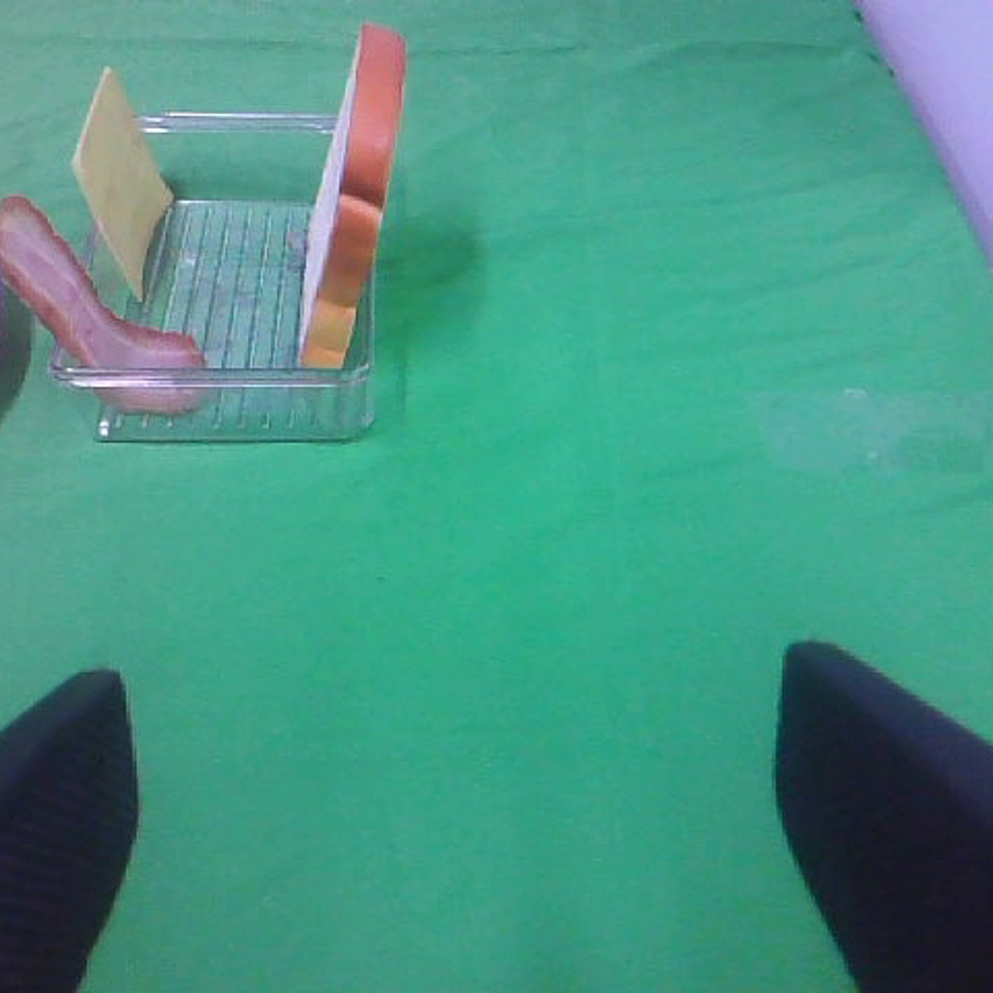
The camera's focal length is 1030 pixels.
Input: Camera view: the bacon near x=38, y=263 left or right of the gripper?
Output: left
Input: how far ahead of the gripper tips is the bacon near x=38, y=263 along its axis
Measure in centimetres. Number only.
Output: 32.9
